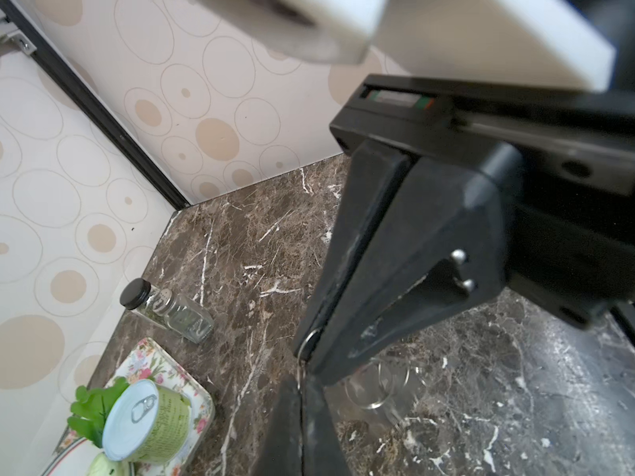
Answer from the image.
What's the depth to the point at (304, 298)?
(A) 1.37 m
(B) 0.38 m
(C) 0.58 m
(D) 0.89 m
(B)

What's the depth to the point at (229, 221)?
(A) 1.06 m
(B) 0.57 m
(B)

What's the depth to the point at (487, 383)?
(A) 0.55 m
(B) 1.17 m
(C) 0.26 m
(C)

